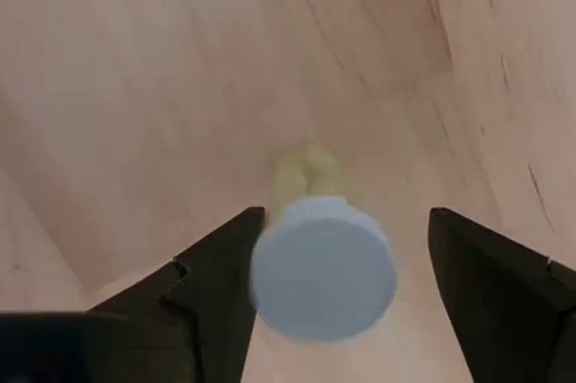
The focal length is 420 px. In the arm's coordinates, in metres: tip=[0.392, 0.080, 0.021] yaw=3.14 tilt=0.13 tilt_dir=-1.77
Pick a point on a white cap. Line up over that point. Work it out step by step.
White cap: pixel (322, 259)
Where the gripper would land: (355, 220)
Offset right in the picture ≈ -0.009 m
Offset up in the picture ≈ 0.008 m (measured parallel to the ground, though from here the point appears below the landing spot)
Picture right, in the arm's axes = (cos(yaw), sin(yaw)) = (cos(3.14), sin(3.14)) = (-1.000, 0.002)
Picture up, in the arm's axes = (-sin(yaw), cos(yaw)) = (-0.002, -1.000)
Move = offset right × picture right + offset up × picture up = -0.009 × (-1.000, 0.002) + 0.008 × (-0.002, -1.000) = (0.009, -0.008) m
New position = tip + move = (0.392, 0.080) + (0.009, -0.008) = (0.401, 0.072) m
Distance to move = √(0.009² + (-0.008)²) = 0.012 m
Lined up before moving (within 0.02 m)? 0.012 < 0.02, so yes
